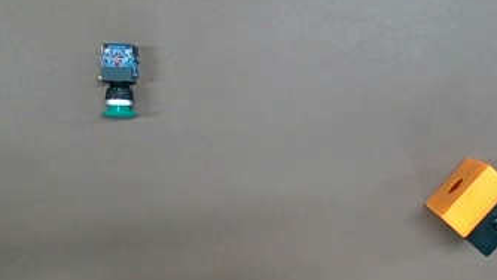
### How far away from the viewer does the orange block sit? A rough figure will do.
23 inches

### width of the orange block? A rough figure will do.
3 inches

